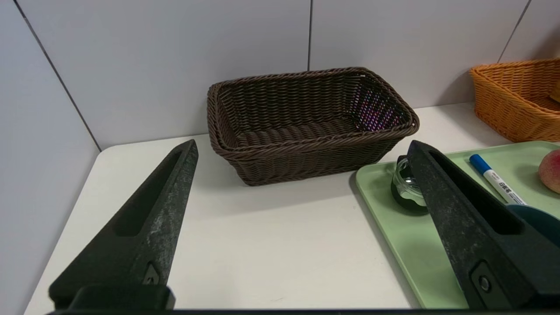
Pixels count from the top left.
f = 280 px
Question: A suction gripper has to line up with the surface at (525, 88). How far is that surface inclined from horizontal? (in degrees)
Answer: 73

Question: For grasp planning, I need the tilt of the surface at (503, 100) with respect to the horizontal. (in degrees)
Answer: 65

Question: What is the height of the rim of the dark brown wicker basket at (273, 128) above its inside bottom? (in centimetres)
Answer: 9

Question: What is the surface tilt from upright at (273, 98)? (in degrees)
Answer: 5

